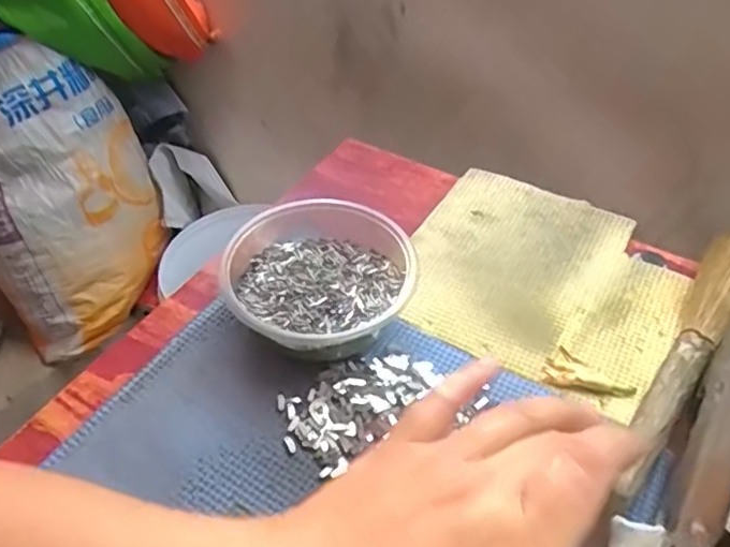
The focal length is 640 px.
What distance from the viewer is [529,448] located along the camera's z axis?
0.724 feet

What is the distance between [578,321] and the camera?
0.41 m

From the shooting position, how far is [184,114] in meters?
1.16

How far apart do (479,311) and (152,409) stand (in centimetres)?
20.7

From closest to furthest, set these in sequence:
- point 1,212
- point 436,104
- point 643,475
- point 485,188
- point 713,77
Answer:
point 643,475 → point 485,188 → point 713,77 → point 436,104 → point 1,212

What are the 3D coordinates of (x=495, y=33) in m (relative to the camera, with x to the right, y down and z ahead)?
(0.123, -0.228, 0.621)

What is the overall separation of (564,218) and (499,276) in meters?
0.08

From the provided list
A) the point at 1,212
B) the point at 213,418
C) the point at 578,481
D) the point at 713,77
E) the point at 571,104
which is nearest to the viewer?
the point at 578,481

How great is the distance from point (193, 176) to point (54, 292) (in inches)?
13.53

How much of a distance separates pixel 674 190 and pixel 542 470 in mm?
479

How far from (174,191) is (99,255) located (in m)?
0.26

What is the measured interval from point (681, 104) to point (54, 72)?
787mm

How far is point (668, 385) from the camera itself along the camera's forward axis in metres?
0.35

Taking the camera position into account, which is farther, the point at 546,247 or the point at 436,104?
the point at 436,104

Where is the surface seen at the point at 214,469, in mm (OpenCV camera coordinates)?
(-79, 102, 329)

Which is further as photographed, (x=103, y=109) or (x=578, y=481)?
(x=103, y=109)

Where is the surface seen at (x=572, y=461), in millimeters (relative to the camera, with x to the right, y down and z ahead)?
(65, 59, 206)

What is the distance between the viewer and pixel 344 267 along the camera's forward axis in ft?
1.32

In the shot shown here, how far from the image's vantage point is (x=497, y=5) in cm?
60.1

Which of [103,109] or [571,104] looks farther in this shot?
[103,109]

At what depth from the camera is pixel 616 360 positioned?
38.7 centimetres

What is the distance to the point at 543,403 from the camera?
0.801ft

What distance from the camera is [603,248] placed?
18.03 inches
